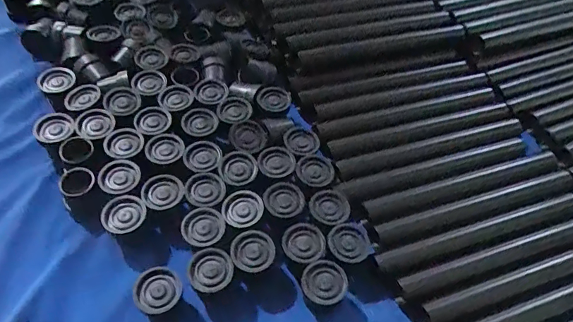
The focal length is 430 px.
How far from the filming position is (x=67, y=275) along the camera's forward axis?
1.155 feet

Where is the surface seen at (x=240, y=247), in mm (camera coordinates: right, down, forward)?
(-37, 69, 347)

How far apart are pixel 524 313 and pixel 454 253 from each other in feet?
0.23

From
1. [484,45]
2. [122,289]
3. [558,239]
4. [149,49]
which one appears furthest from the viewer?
[484,45]

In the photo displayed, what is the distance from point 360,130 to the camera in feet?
1.47

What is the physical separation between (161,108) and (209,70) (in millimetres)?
75

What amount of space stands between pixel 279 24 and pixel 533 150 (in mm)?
318

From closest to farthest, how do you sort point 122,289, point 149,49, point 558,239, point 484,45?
point 122,289 → point 558,239 → point 149,49 → point 484,45

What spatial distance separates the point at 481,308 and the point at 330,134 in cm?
20.4

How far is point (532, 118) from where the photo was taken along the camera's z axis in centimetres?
49.8

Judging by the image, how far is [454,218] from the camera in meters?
0.40

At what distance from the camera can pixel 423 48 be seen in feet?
1.77

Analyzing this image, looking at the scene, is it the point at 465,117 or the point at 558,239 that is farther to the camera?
the point at 465,117

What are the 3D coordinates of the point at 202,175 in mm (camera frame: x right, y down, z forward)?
(-75, 13, 385)

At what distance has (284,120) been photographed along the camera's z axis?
1.432 feet

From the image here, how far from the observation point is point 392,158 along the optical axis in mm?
435

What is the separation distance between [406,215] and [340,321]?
115mm

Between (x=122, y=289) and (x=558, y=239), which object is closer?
(x=122, y=289)

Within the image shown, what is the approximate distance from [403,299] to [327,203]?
101 mm

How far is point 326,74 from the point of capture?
492mm

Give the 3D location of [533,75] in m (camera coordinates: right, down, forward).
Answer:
(0.314, -0.108, 0.550)

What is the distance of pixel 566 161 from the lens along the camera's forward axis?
46.1cm

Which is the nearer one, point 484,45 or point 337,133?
point 337,133
